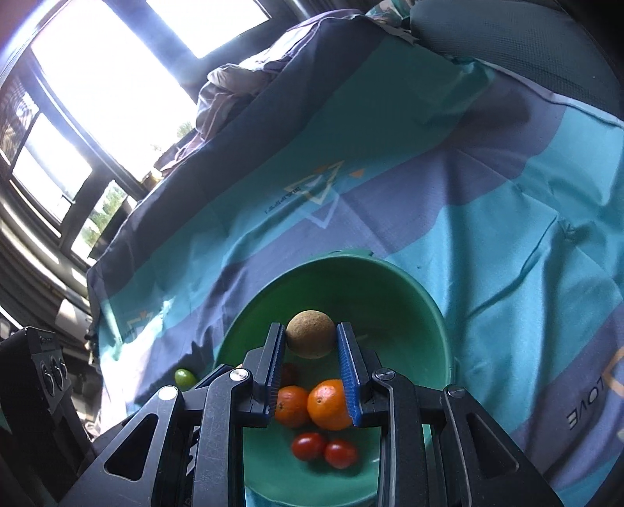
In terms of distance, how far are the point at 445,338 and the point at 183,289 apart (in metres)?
0.535

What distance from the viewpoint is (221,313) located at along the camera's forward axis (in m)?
0.326

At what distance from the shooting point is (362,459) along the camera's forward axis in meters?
0.152

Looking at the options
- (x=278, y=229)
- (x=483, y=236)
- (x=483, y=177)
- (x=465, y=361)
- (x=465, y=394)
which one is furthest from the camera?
(x=278, y=229)

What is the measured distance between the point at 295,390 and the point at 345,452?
0.251ft

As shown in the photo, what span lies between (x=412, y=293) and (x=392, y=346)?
0.072 meters

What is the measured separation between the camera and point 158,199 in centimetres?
53.5

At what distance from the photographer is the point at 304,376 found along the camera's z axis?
0.236 meters

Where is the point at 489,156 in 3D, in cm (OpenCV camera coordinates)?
(29.0, -18.1, 27.9)

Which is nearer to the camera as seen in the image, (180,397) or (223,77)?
(180,397)

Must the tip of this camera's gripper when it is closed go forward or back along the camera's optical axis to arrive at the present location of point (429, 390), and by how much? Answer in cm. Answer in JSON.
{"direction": "back", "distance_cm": 5.7}

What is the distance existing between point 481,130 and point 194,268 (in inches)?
25.73

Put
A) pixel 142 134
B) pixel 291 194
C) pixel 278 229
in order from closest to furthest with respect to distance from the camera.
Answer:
pixel 278 229
pixel 291 194
pixel 142 134

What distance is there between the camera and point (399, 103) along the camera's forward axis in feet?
1.242

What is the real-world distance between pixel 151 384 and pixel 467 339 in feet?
1.580

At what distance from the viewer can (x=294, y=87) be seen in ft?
1.312

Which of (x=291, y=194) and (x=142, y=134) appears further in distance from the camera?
(x=142, y=134)

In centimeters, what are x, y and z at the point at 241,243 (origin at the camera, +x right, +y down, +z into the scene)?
(-13.0, -4.6, 43.3)

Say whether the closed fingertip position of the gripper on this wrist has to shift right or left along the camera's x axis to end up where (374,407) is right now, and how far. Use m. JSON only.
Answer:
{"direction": "right", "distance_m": 0.020}

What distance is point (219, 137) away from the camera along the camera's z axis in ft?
1.604

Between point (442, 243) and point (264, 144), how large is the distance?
17.64 inches

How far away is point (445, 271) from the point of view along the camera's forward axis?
0.216 meters

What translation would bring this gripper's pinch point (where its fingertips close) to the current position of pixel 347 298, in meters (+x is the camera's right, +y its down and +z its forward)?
(0.034, -0.007, 0.099)

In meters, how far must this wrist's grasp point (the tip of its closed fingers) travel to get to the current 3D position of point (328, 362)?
0.122

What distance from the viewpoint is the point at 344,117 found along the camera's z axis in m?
0.439

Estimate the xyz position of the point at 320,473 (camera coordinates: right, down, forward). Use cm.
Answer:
(0.8, 18.0, 15.3)

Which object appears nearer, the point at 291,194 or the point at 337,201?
the point at 337,201
